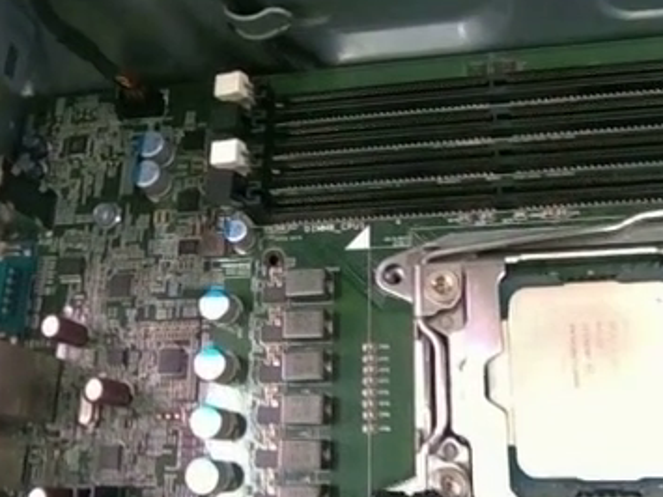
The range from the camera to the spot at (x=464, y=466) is 17 centimeters.
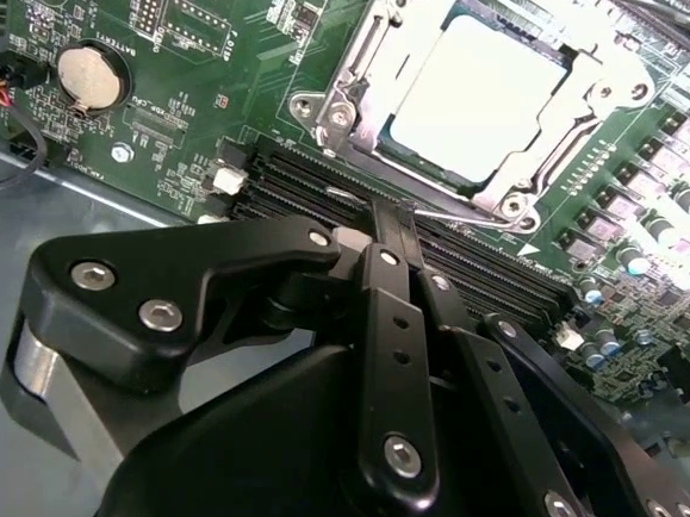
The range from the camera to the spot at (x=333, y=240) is 11 centimeters.
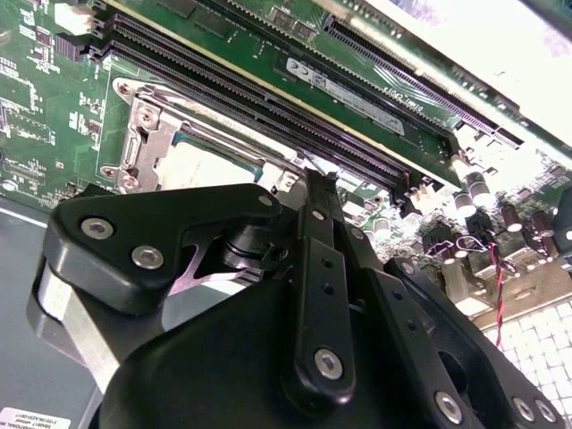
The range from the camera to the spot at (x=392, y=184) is 16 centimeters.
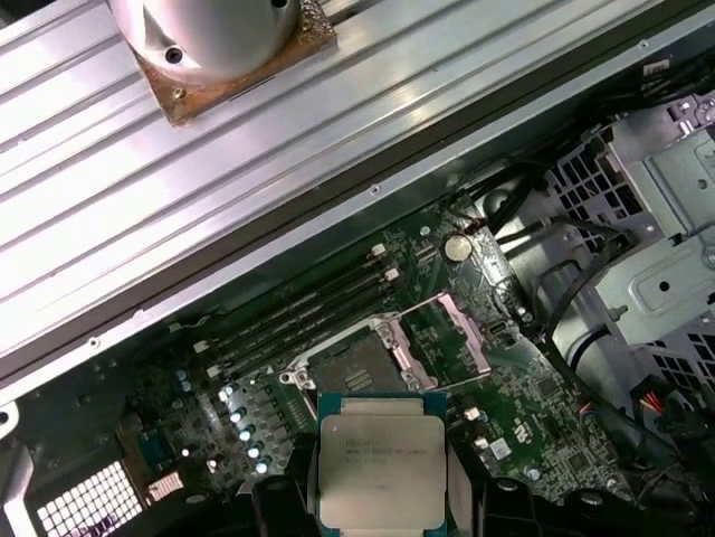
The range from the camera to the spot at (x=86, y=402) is 25 centimeters.
